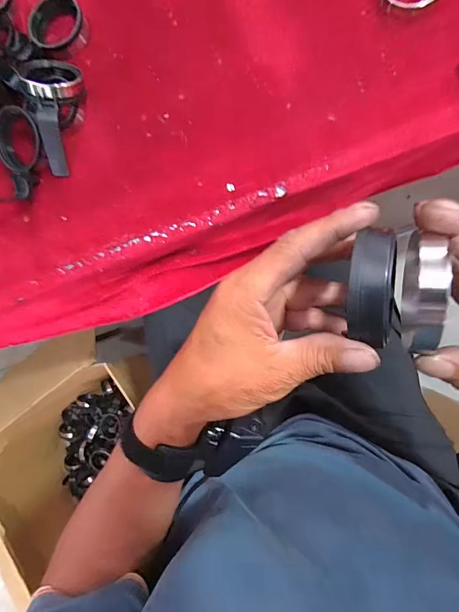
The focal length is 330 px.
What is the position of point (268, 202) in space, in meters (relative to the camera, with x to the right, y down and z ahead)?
(0.045, -0.118, 0.378)

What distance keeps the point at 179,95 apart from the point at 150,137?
61mm

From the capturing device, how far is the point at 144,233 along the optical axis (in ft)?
1.306

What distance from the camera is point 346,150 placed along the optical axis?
36.5 centimetres

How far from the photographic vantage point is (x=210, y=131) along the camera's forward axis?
398 mm

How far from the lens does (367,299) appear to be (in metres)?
0.167

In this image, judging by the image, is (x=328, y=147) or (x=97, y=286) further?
(x=97, y=286)

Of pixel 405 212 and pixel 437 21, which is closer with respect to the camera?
pixel 437 21

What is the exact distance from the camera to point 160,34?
1.371ft

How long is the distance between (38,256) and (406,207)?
106.1 cm

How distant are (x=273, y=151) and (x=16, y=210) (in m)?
0.333

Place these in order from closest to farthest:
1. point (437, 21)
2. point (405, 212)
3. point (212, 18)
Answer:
point (437, 21) < point (212, 18) < point (405, 212)

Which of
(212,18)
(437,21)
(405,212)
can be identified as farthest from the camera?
(405,212)

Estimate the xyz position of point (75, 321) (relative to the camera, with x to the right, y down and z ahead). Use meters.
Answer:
(-0.224, 0.023, 0.490)

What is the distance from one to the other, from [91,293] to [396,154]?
1.307ft

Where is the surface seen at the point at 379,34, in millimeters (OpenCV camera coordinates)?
(167, -302, 367)

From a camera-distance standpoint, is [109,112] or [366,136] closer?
[366,136]

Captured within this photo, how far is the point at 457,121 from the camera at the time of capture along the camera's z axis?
351mm

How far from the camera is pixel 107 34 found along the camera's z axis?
43.1 centimetres

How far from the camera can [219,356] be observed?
192mm

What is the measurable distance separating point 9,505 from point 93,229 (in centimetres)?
97.2

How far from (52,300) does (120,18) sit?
1.229 ft

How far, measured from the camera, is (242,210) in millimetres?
380
